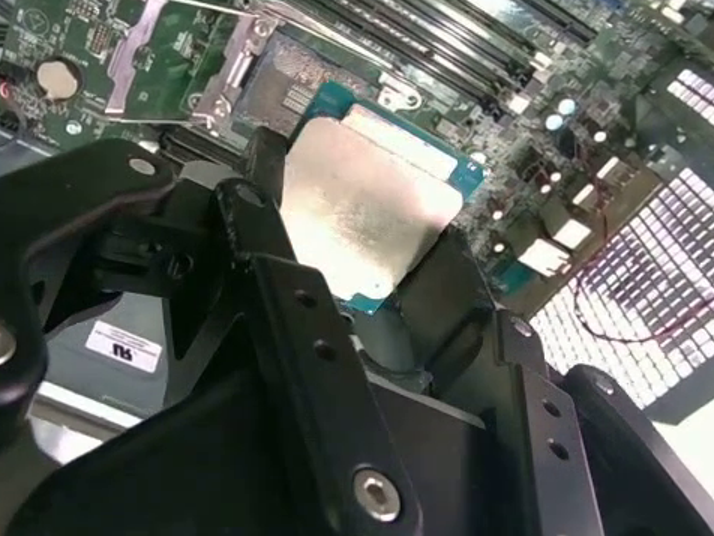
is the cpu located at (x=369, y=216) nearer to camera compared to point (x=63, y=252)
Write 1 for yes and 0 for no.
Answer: 0
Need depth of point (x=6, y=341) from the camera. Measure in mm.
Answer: ~59 mm
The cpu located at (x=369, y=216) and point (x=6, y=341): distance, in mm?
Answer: ~96 mm
